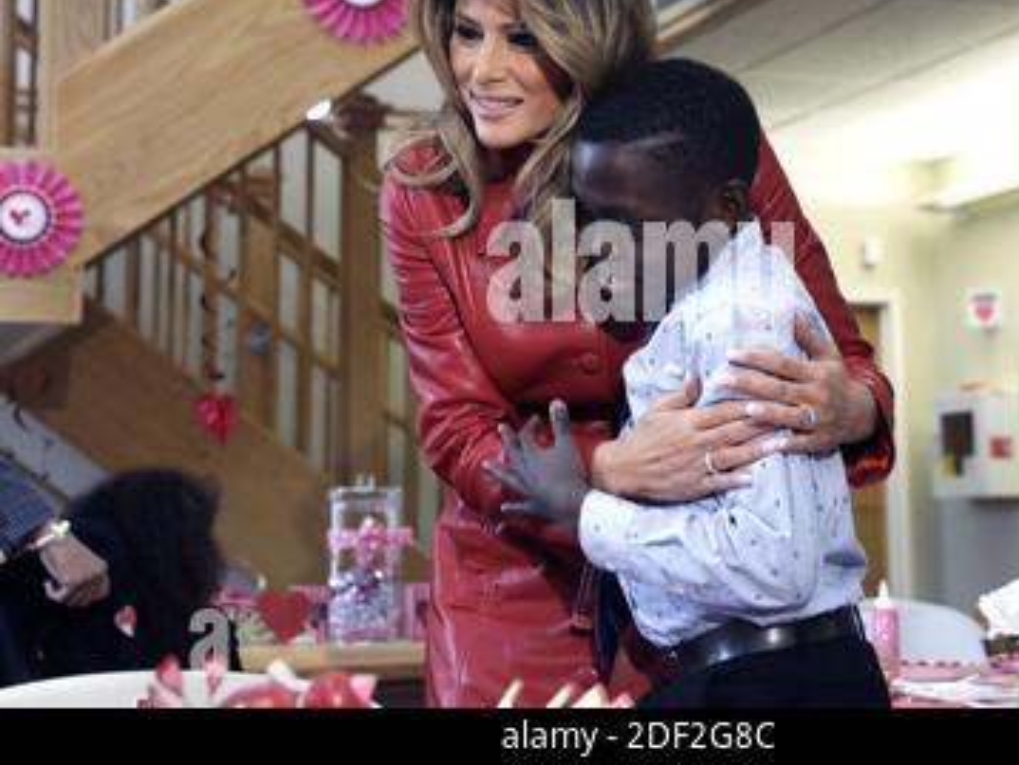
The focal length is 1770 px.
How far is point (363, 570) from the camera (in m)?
3.914
